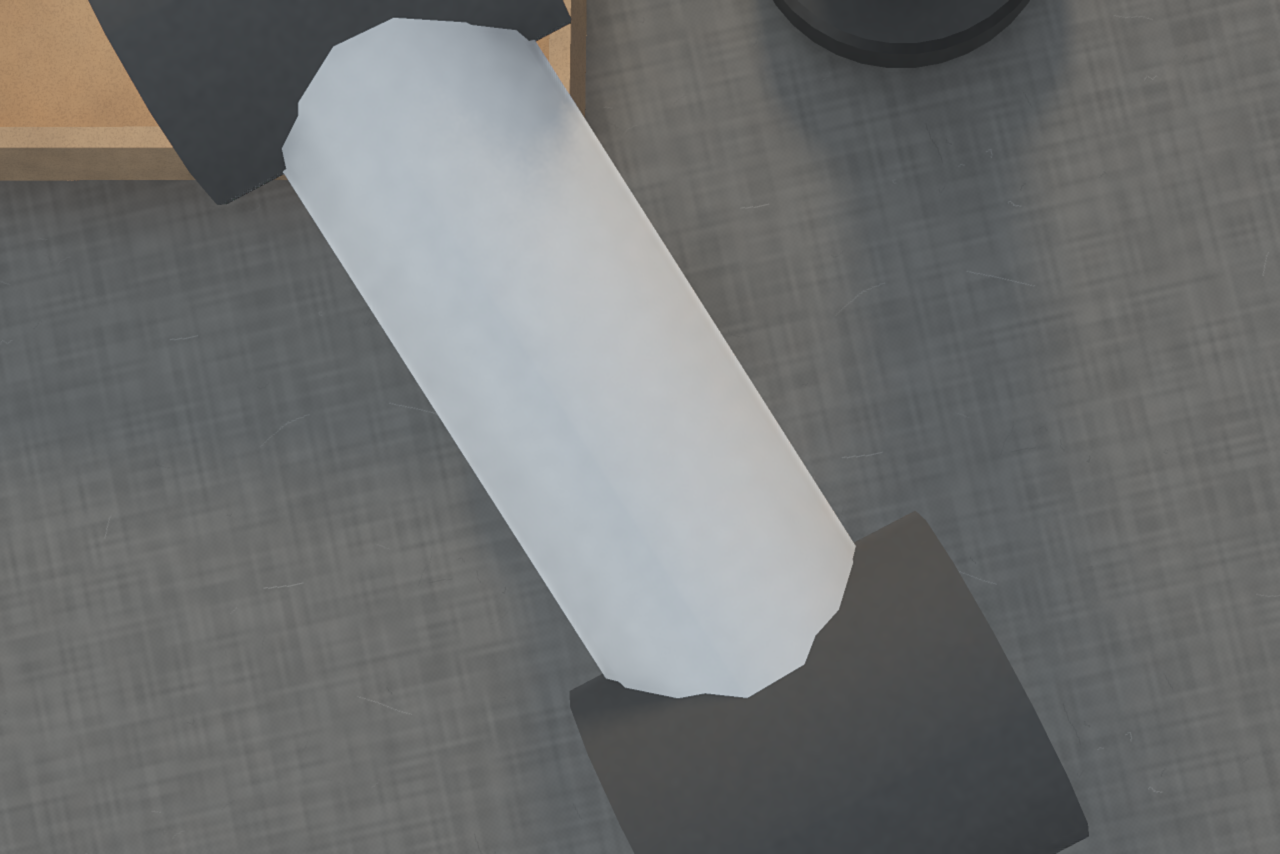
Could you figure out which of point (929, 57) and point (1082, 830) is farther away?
point (929, 57)
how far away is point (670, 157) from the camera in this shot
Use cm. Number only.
120.9
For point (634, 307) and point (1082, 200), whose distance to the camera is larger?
point (1082, 200)
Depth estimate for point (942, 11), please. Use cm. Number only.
117.1
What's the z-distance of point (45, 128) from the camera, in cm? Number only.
115.2
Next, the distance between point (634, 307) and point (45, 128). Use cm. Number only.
62.5
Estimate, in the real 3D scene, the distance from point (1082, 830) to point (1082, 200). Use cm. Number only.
63.0
